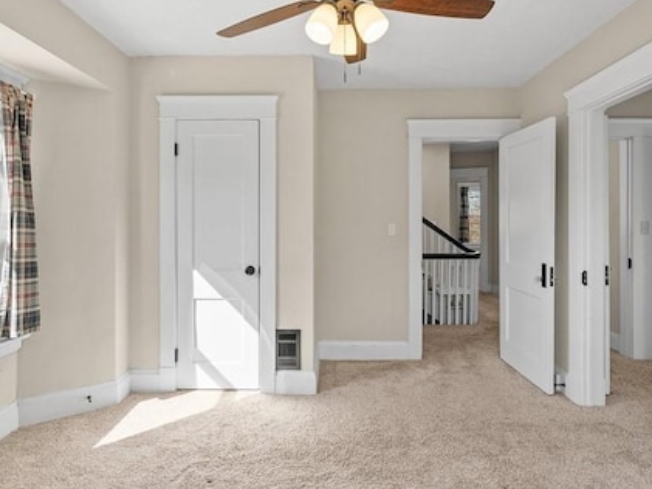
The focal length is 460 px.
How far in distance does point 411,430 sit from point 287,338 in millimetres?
1089

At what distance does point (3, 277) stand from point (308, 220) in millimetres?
1891

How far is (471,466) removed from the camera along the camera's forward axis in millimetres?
2396

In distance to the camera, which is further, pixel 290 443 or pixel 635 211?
pixel 635 211

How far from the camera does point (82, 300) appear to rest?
3.10m

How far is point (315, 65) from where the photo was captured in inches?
136

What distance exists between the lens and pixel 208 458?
8.18 ft

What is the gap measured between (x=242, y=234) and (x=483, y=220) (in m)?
5.98

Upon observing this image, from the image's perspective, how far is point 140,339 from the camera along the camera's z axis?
3.43 metres

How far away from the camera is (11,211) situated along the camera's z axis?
8.55 feet

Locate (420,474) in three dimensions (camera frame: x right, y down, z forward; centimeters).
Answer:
(47, 113, 233)

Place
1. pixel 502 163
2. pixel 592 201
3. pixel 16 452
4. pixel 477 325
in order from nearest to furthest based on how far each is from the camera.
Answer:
1. pixel 16 452
2. pixel 592 201
3. pixel 502 163
4. pixel 477 325

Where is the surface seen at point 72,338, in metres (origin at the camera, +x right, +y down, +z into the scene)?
(-1.68, 0.61, 3.08)

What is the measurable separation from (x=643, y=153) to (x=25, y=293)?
4937mm

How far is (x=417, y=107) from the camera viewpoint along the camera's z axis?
4.17 m

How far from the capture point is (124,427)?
9.38 feet

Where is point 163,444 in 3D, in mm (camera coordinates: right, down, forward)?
(-909, 1116, 2641)

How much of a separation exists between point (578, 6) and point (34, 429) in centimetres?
404

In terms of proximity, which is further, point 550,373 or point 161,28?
point 550,373

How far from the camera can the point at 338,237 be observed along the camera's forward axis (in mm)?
4273

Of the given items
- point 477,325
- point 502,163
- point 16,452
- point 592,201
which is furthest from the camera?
point 477,325

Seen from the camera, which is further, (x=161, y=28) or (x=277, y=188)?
(x=277, y=188)

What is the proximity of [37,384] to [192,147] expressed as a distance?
1842mm
